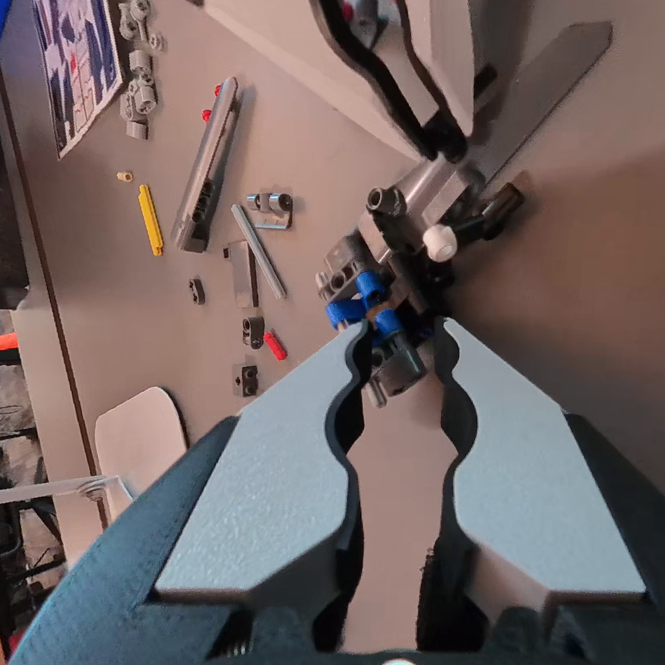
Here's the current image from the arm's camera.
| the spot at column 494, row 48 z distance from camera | 14 cm |
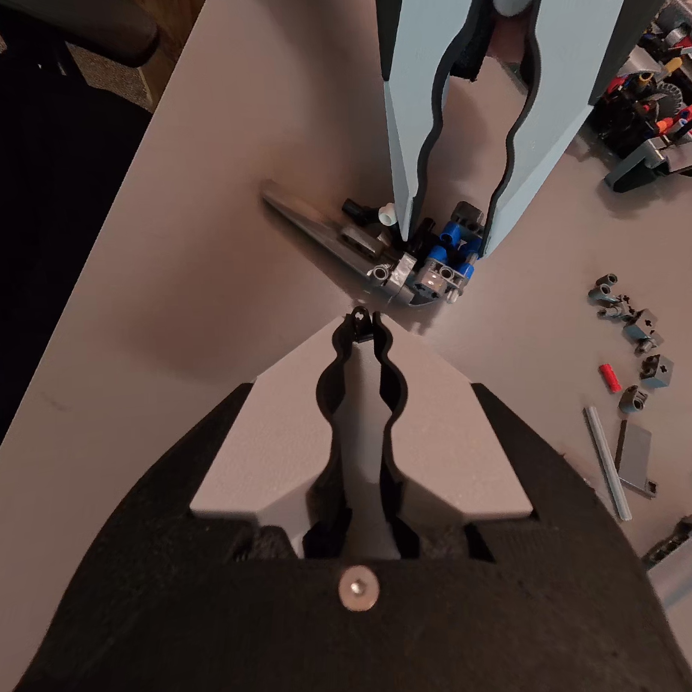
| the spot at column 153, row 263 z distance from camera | 16 cm |
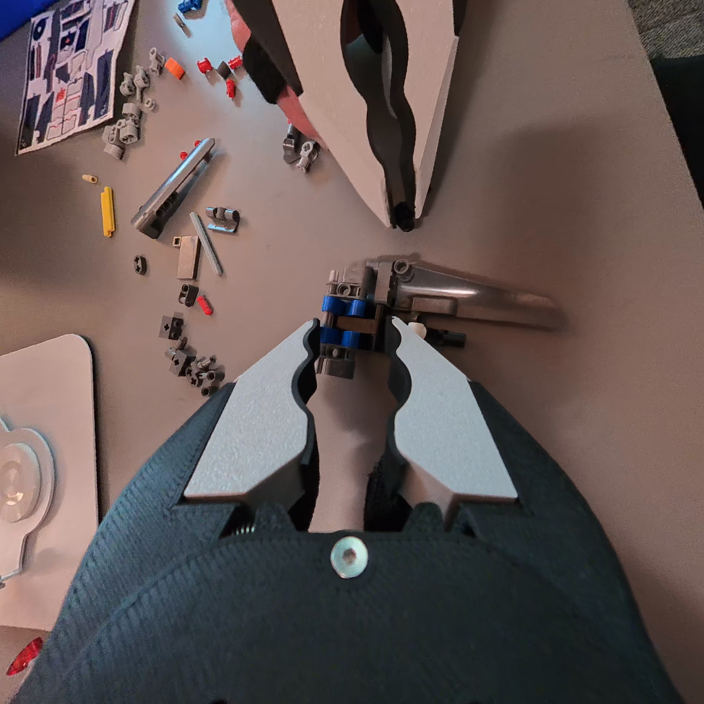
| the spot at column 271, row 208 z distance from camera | 20 cm |
